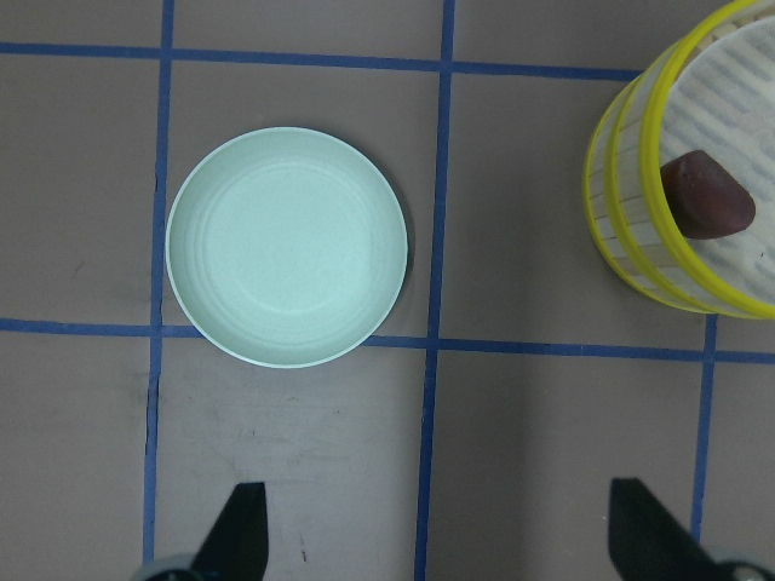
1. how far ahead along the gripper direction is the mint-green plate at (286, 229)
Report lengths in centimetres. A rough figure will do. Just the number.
33
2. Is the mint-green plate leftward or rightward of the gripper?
left
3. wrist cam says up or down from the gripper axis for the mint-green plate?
up
